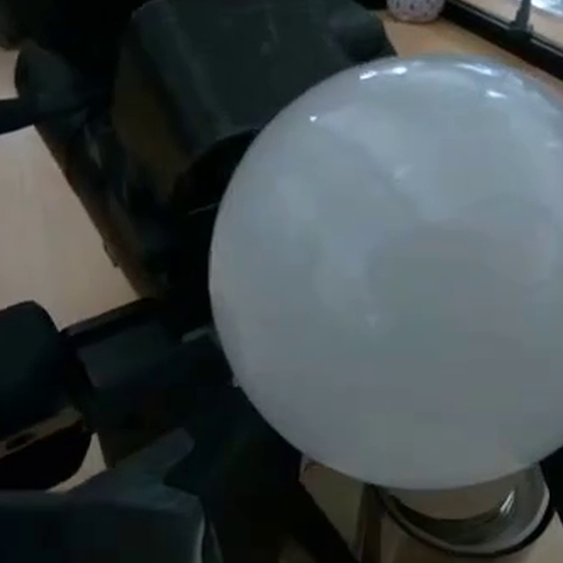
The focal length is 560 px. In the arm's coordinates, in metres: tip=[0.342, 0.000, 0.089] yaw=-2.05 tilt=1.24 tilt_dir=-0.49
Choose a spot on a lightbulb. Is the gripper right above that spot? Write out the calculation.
Lightbulb: pixel (428, 268)
Where the gripper would land: (417, 381)
Gap right in the image ≈ -0.005 m
Gap up in the image ≈ -0.019 m, after correcting for the viewing angle (in raw pixels, the point is above the landing spot)
Image right, in the arm's axes = (cos(yaw), sin(yaw)) = (cos(-2.05), sin(-2.05)) = (-0.461, -0.887)
Image up, in the arm's axes = (-sin(yaw), cos(yaw)) = (0.887, -0.461)
Move = gap right × image right + gap up × image up = -0.005 × (-0.461, -0.887) + (-0.019) × (0.887, -0.461) = (-0.015, 0.013) m
Goal = tip + move = (0.342, 0.000) + (-0.015, 0.013) = (0.327, 0.013) m
Length of the move = √((-0.015)² + 0.013²) = 0.01985 m
Lined up (within 0.02 m)? 0.01985 < 0.02, so yes
